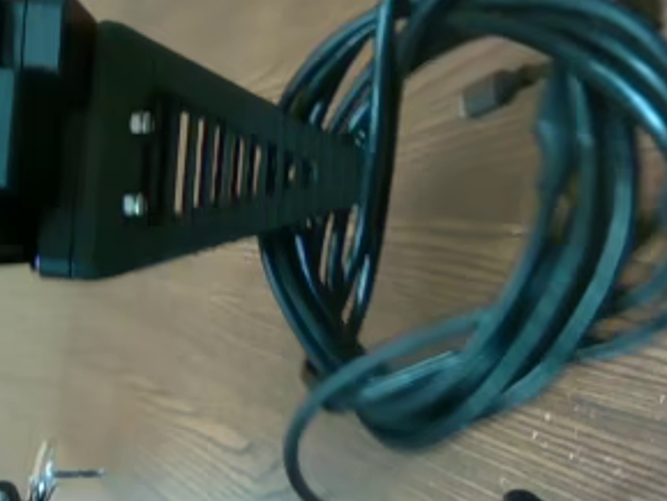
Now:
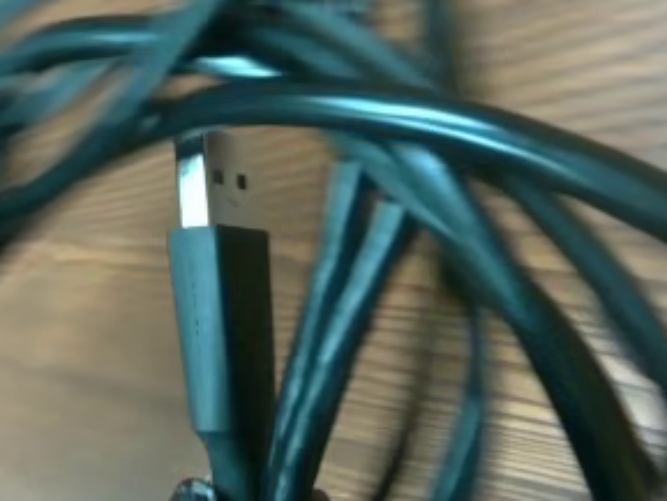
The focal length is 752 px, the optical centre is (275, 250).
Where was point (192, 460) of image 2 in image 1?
hidden
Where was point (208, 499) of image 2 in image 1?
on the gripper
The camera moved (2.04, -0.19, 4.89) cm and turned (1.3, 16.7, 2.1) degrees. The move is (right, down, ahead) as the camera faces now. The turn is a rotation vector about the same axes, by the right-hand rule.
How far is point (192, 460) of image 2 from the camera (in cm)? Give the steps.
In image 1: hidden, so can't triangulate
Depth by eye ≈ 32.9 cm
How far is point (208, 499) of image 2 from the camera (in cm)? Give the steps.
In image 1: it moves with the camera, so can't triangulate
Depth by eye ≈ 8.5 cm
